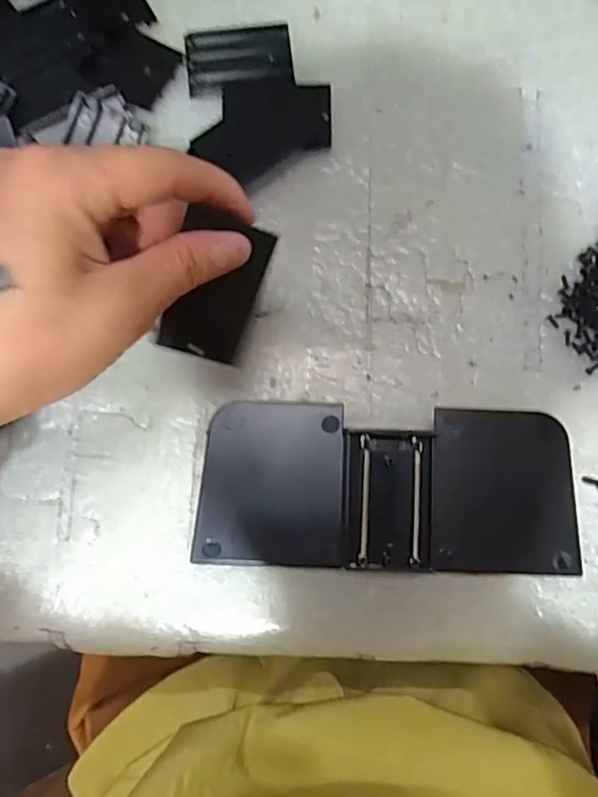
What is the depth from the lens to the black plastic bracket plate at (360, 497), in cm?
26.0
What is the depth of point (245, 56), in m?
0.300
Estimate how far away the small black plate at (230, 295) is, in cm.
22.8
